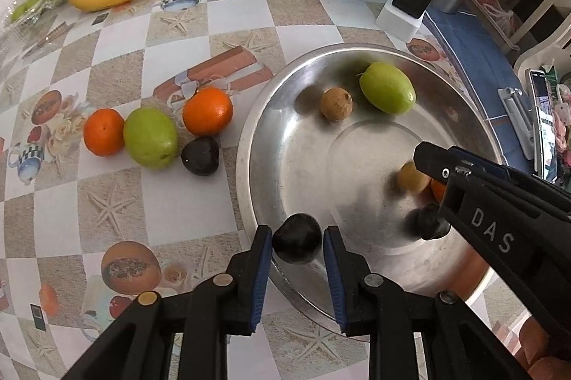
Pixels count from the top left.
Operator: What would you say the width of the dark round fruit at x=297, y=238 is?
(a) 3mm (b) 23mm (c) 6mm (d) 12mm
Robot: b
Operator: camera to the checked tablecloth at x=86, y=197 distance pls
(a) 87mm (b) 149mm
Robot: b
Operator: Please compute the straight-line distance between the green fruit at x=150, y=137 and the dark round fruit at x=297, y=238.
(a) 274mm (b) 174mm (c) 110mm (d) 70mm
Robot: c
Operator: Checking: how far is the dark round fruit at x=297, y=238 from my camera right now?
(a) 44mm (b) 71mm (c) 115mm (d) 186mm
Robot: c
